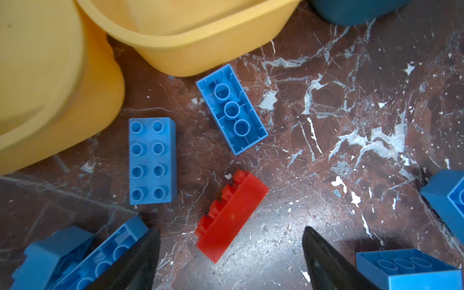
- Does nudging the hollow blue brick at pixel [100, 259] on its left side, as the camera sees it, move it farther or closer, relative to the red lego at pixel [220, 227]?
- closer
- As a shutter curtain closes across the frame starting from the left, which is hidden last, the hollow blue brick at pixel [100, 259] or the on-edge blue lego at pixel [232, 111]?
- the on-edge blue lego
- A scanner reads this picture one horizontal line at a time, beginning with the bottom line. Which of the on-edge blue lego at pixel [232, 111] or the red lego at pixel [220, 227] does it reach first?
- the red lego
